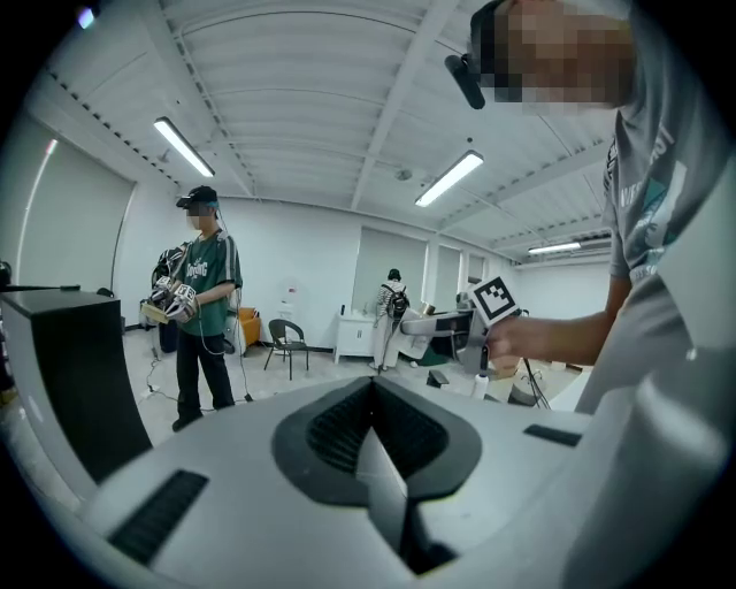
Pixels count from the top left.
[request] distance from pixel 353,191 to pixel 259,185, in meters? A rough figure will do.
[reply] 1.7 metres
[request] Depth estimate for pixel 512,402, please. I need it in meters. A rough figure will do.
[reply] 1.5 metres
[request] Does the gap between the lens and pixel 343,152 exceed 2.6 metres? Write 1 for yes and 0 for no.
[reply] 0
